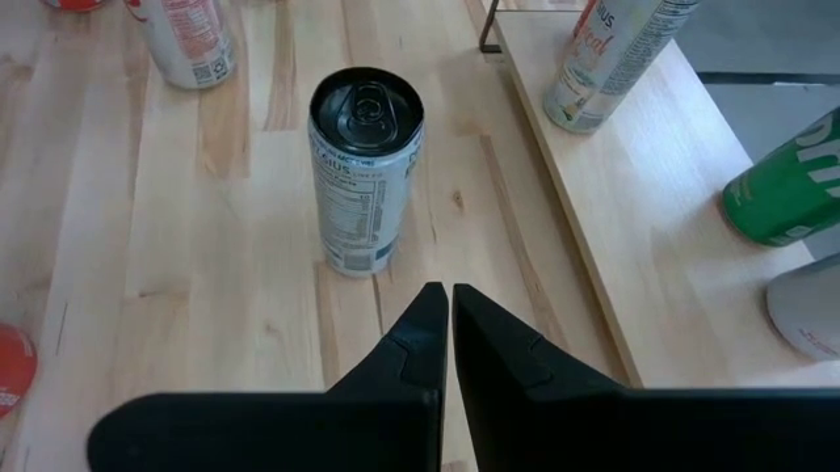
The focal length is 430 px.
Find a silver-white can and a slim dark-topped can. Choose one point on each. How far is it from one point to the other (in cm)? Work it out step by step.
Silver-white can: at (181, 24), depth ≈ 32.5 cm
Slim dark-topped can: at (365, 106), depth ≈ 20.4 cm
Offset in the image plane ≈ 18.7 cm
Depth offset = 32.5 − 20.4 = 12.1 cm
Straight-line distance = √(offset in the image plane² + depth offset²) = √(18.7² + 12.1²) = 22.3 cm
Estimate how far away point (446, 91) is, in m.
0.431
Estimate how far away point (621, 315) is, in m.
0.299
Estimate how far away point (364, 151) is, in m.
0.196
